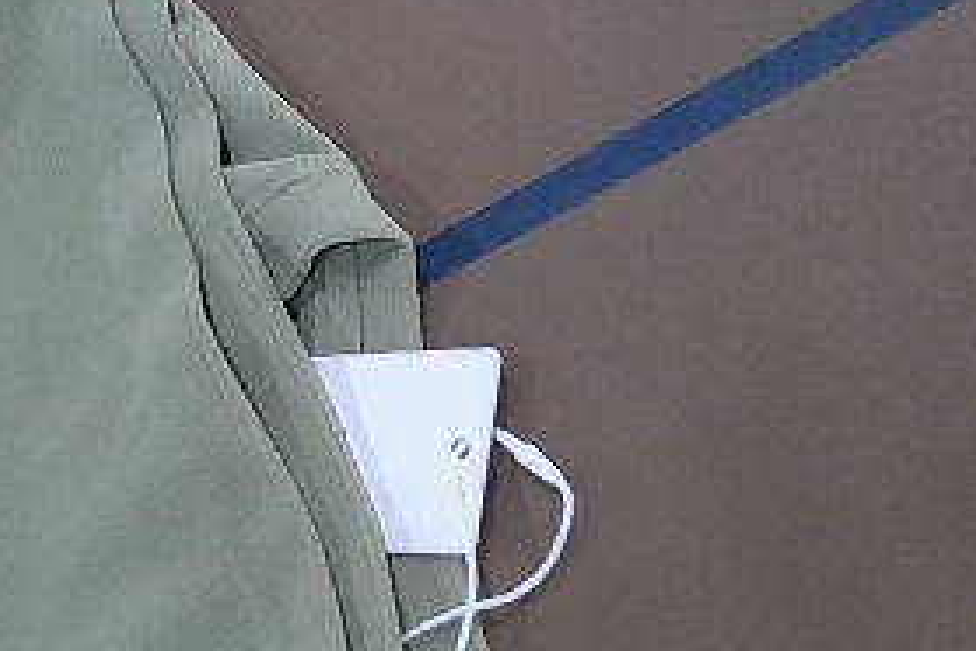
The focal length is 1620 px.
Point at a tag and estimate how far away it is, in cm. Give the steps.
Position in the image: (414, 411)
Opposite edges: (408, 350), (417, 550)
Span in pixels = sqrt((417 - 408)^2 + (550 - 350)^2) = 200 px
Physical span ≈ 4.0 cm
Depth = focal length * physical span / span in pixels = 1620 * 4.0 / 200 = 32.4 cm
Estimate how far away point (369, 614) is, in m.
0.299
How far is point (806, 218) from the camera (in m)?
0.285
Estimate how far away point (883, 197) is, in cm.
27.8
